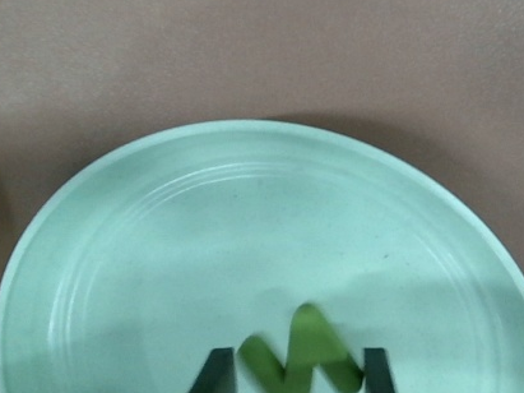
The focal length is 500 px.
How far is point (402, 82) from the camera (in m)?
0.168
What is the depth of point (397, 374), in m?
0.187
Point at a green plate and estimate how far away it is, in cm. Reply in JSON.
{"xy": [188, 244], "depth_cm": 18.3}
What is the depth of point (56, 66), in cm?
18.1
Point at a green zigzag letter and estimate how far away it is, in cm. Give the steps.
Location: (315, 343)
Edges: (262, 391), (339, 340)
Span in pixels = sqrt((339 - 262)^2 + (391 - 340)^2) = 92 px
Physical span ≈ 2.8 cm
Distance from the camera = focal length * physical span / span in pixels = 500 * 2.8 / 92 = 15.2 cm
